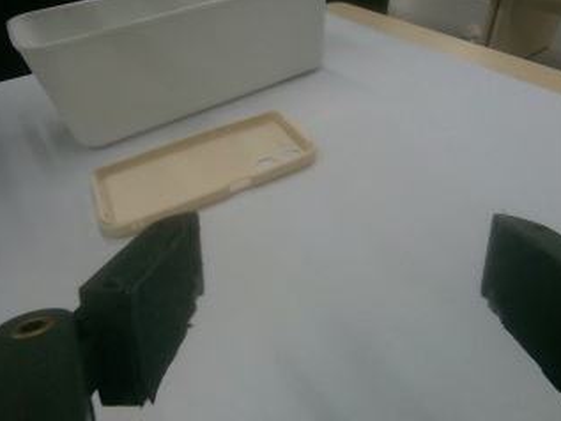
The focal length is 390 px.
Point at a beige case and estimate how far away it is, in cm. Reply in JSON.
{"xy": [199, 170], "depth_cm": 30.7}
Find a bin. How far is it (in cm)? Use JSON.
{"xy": [172, 57], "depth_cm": 32.6}
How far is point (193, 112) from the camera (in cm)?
36.9
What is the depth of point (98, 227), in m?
0.269
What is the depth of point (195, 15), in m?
0.317
